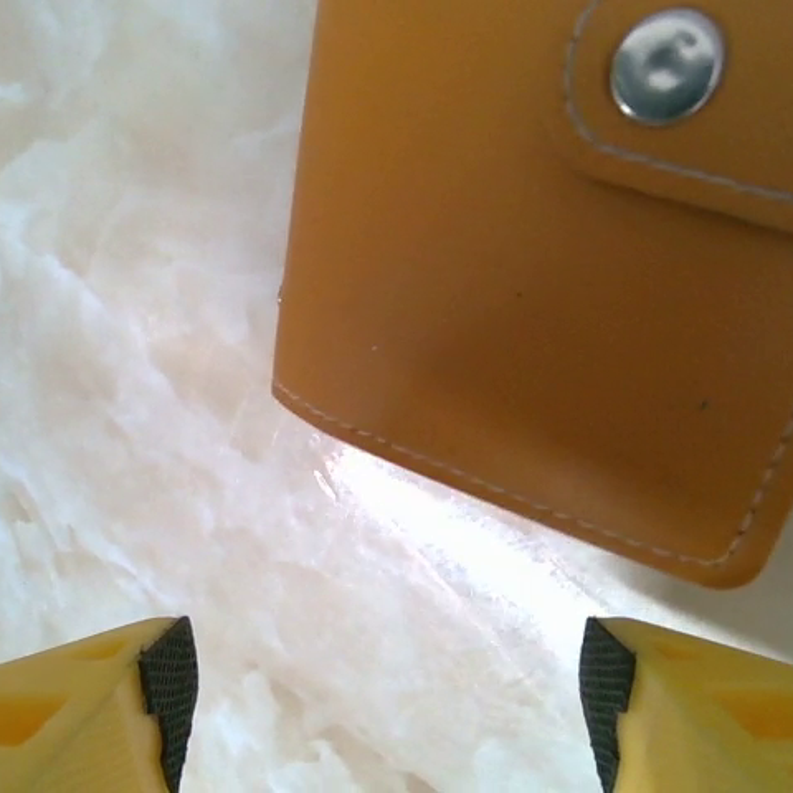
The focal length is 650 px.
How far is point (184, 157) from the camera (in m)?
0.123
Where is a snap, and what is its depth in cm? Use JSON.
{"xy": [666, 68], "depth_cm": 6.2}
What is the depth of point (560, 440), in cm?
8.0
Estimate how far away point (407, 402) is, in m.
0.089
